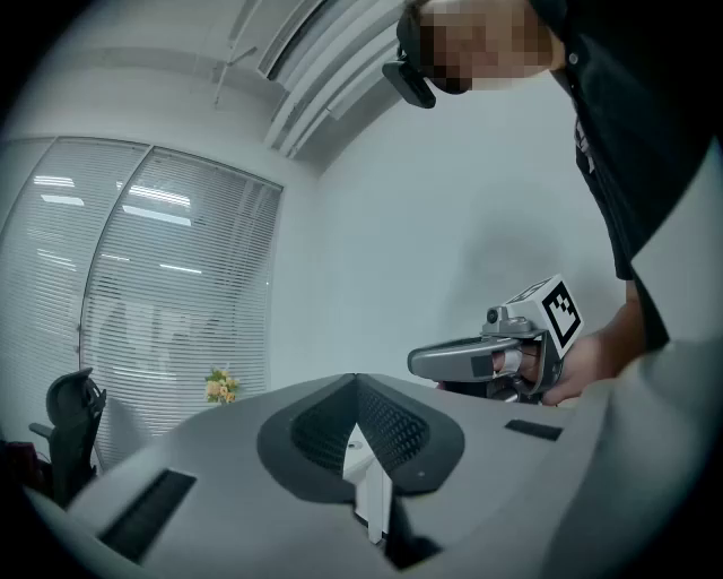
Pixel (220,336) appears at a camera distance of 0.79 metres.
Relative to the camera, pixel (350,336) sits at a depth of 0.87 metres.
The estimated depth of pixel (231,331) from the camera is 0.84 metres.
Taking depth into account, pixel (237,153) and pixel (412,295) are 1.73 metres apart.
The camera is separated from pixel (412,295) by 0.66 metres.
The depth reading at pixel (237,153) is 1.01 metres.
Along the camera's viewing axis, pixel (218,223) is 0.89 metres out.
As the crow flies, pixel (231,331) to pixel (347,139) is 2.00 metres.
